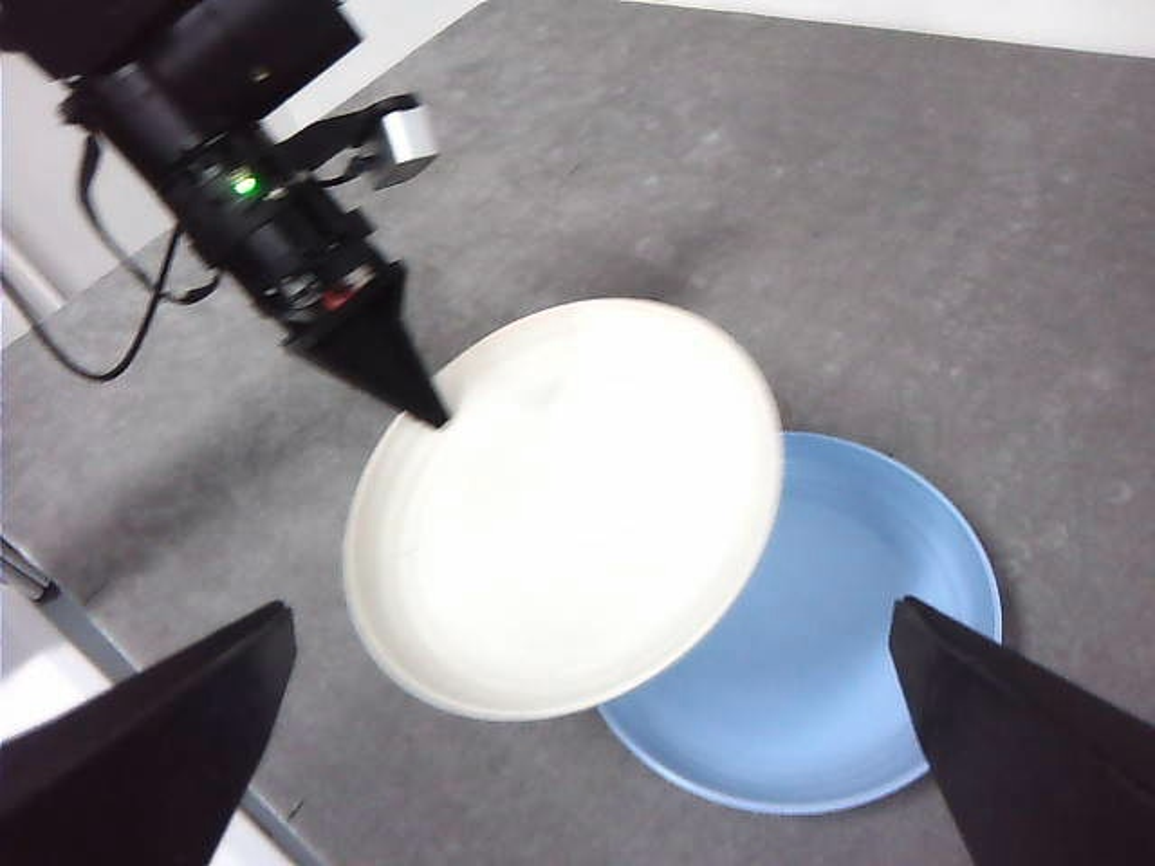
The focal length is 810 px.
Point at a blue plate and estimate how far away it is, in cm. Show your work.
Pixel: (850, 686)
Edge pixels: (720, 803), (934, 488)
Size in the image = √((934 - 720)² + (803 - 488)²) = 381 px
Actual size ≈ 18.5 cm
Distance = focal length · actual size / size in the image = 810 · 18.5 / 381 = 39.3 cm
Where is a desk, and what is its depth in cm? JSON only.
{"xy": [937, 235], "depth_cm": 55.3}
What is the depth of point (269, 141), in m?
0.32
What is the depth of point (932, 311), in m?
0.51
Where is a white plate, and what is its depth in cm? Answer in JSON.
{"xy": [558, 507], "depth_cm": 35.4}
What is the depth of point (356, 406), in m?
0.57
